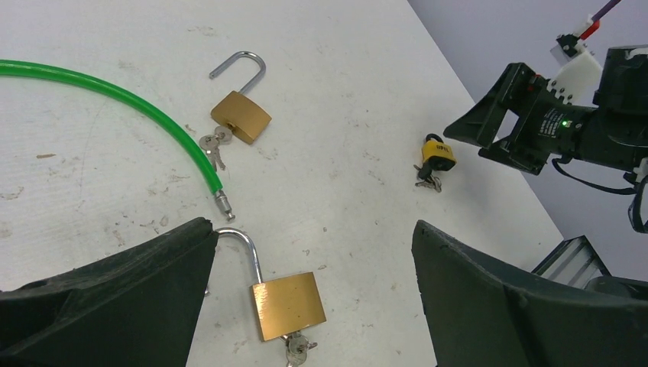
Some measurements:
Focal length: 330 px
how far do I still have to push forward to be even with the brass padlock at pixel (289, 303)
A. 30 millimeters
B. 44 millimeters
A. 30 millimeters

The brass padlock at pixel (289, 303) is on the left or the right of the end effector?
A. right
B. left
B. left

